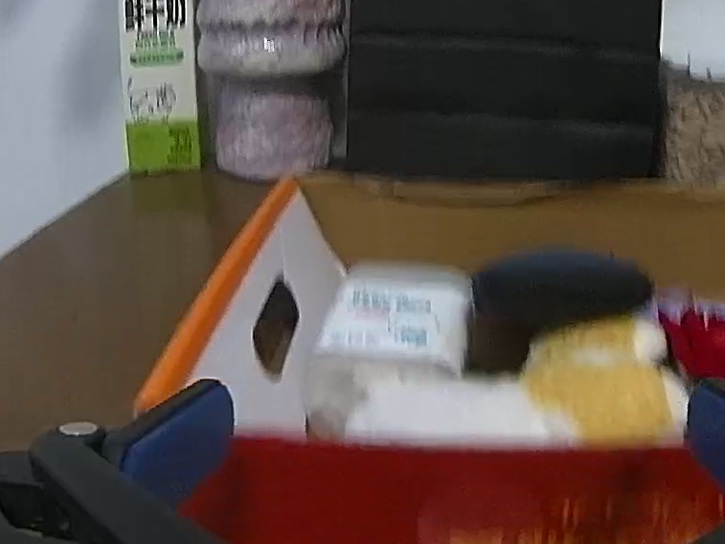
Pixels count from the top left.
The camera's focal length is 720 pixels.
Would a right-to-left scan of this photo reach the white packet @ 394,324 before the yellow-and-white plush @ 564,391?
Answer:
no
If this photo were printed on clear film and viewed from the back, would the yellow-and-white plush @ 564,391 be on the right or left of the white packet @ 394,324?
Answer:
left
